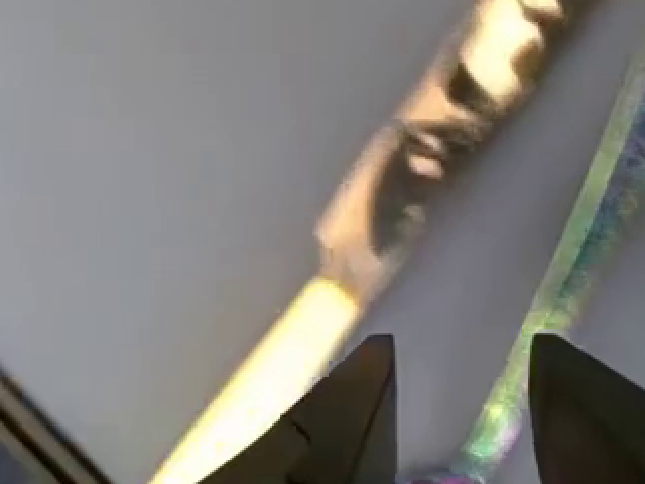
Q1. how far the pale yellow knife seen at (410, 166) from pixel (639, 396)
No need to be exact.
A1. 7 cm.

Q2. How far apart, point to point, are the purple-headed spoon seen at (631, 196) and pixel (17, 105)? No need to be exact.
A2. 15 cm.

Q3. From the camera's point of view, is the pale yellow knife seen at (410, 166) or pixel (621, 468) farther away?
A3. The pale yellow knife seen at (410, 166).

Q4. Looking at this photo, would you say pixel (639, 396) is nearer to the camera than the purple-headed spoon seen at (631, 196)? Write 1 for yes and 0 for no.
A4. 1

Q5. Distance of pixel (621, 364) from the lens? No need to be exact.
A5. 13 cm.

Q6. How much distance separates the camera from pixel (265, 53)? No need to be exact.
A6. 14 cm.

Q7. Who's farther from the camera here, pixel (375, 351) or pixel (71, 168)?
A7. Pixel (71, 168).

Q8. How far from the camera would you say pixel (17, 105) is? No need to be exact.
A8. 18 cm.

